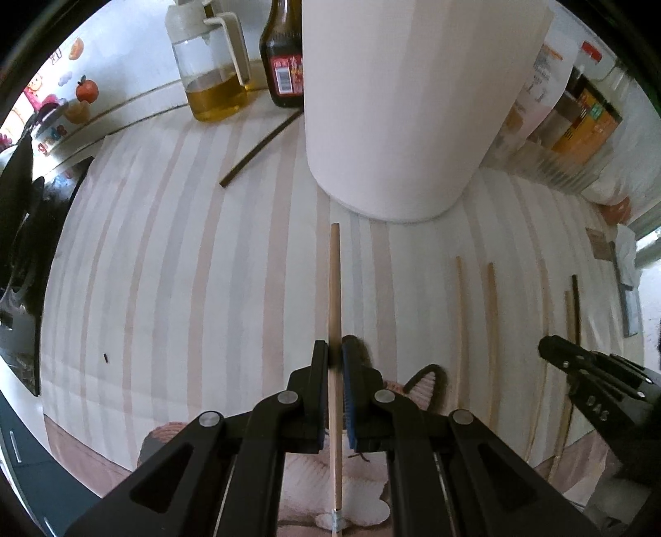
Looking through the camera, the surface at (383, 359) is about eighteen centimetres away.
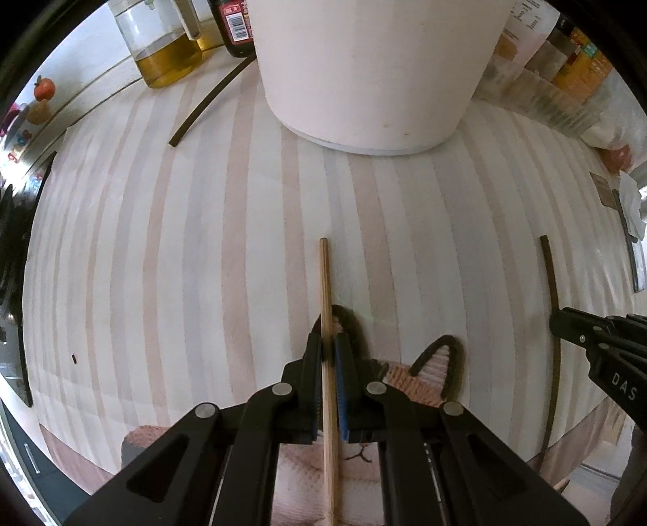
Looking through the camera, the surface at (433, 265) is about fourteen centimetres away.
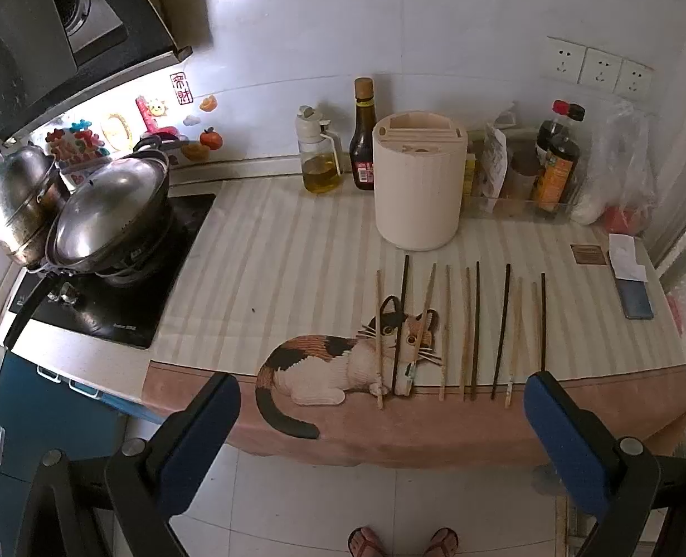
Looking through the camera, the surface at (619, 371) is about forty centimetres away.
